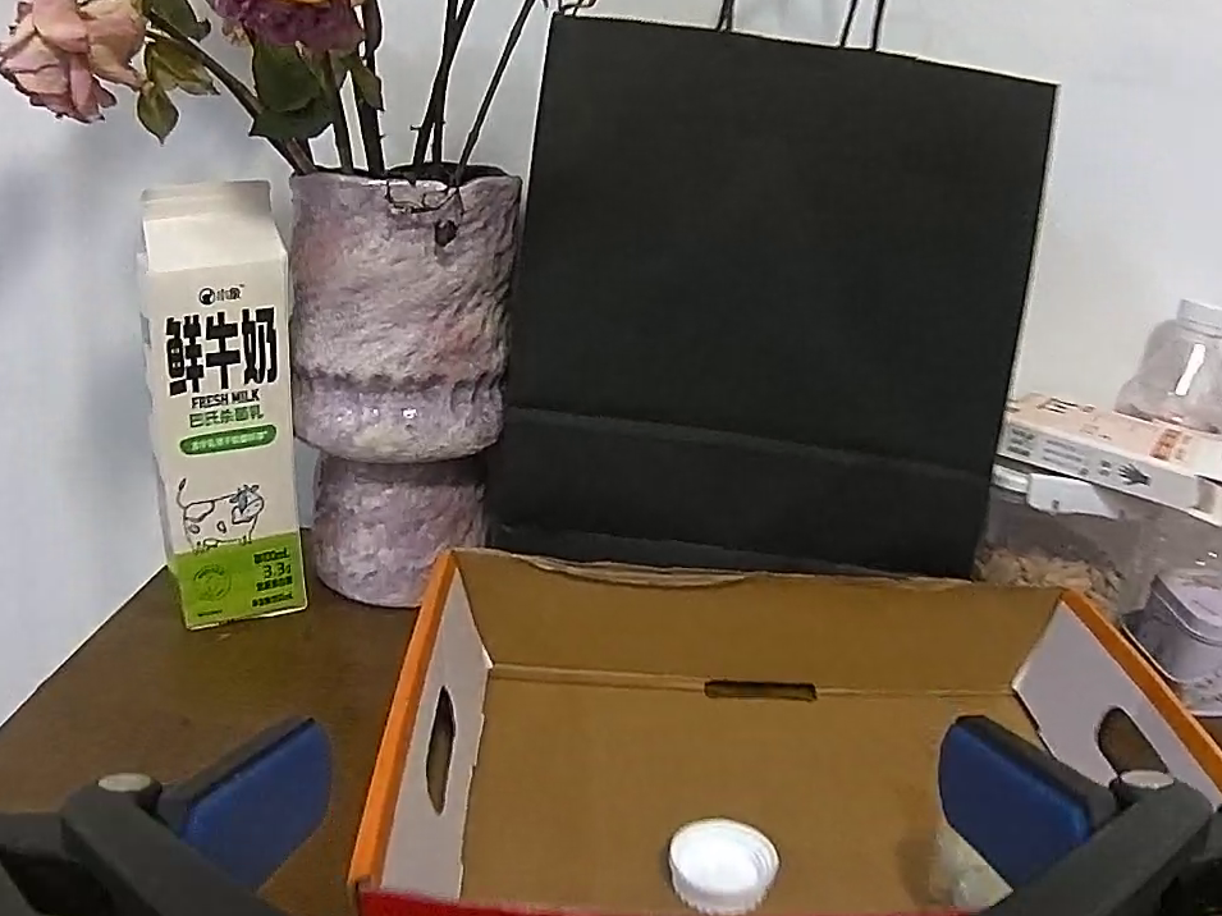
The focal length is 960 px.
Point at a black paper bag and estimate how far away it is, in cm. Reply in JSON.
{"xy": [772, 274], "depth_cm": 45.2}
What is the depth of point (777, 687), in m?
0.490
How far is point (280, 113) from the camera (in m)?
0.430
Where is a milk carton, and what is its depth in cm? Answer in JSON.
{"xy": [210, 269], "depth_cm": 42.4}
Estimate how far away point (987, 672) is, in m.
0.490
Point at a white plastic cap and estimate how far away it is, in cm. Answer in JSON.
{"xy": [722, 864], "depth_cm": 34.0}
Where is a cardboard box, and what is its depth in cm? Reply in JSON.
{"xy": [573, 713], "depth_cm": 45.1}
